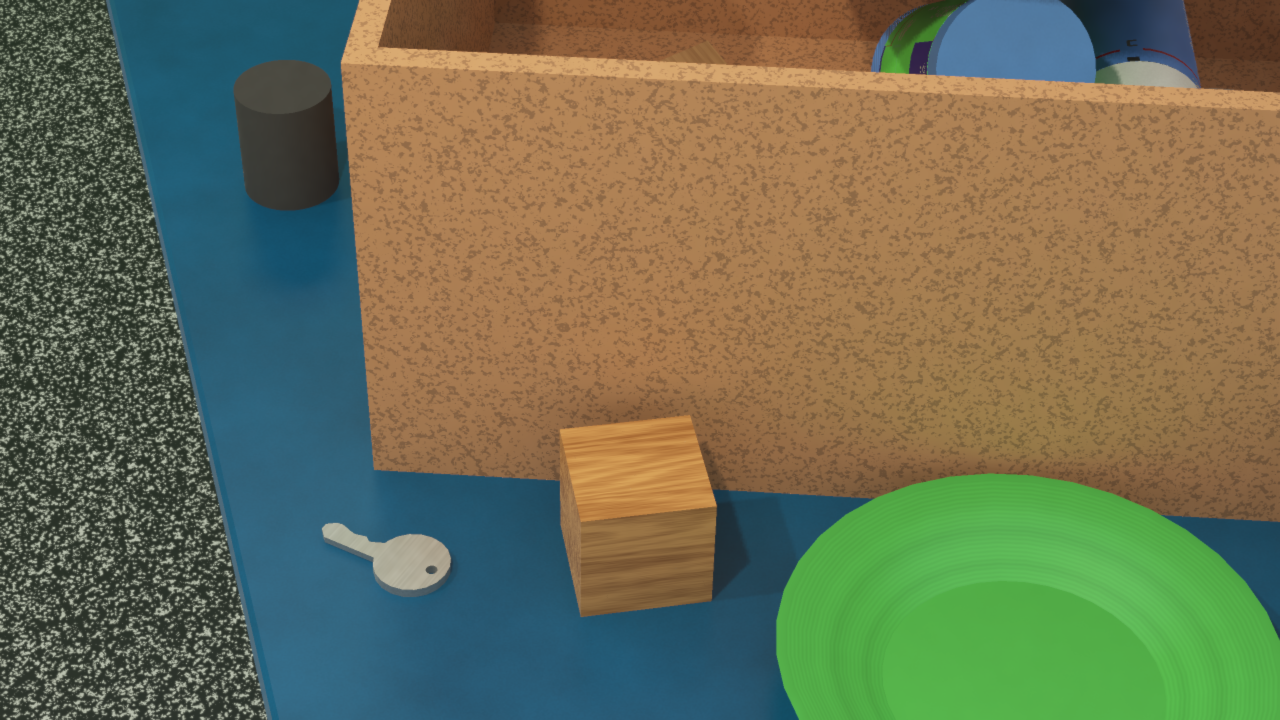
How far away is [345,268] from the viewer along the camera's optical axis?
88.7 centimetres

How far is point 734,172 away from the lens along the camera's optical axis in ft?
2.320

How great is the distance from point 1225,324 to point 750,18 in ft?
1.112

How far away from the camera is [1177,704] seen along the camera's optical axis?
71.7 centimetres

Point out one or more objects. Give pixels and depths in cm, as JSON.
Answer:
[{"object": "block", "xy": [637, 515], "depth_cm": 72.3}, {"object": "cylinder", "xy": [287, 134], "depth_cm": 89.1}]

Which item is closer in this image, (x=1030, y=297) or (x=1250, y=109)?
(x=1250, y=109)

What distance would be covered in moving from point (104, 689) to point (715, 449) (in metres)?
0.981

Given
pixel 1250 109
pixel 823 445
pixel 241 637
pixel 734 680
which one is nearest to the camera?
pixel 1250 109

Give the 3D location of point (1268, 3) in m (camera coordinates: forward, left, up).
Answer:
(0.987, -0.273, 0.155)

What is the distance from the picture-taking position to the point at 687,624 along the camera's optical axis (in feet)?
2.453

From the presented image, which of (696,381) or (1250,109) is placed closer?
(1250,109)

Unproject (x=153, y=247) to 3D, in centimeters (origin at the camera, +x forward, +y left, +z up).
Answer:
(204.3, 43.8, 10.1)

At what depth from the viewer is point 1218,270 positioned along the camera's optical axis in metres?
0.720

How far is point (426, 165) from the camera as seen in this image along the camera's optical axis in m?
0.713

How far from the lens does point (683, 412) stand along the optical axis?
774 mm

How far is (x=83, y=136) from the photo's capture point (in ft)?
7.126

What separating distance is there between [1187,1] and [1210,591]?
0.344 m

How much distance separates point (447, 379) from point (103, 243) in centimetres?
134.7
